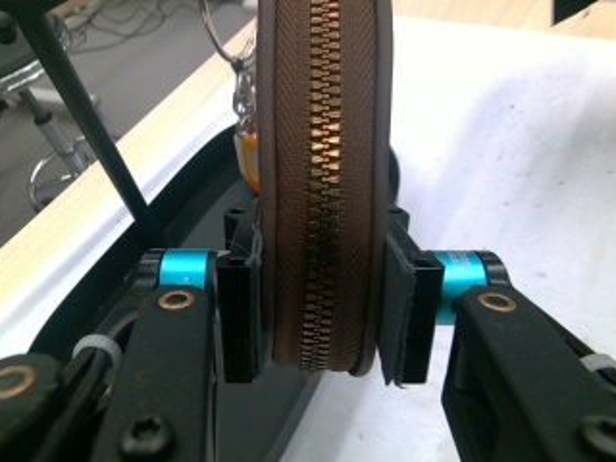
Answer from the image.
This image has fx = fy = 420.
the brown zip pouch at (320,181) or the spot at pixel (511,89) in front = the brown zip pouch at (320,181)
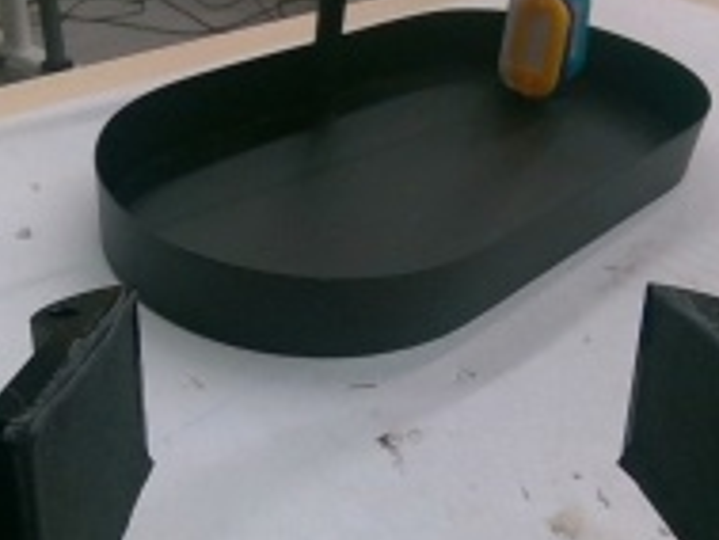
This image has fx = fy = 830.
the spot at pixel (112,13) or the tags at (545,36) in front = the tags at (545,36)
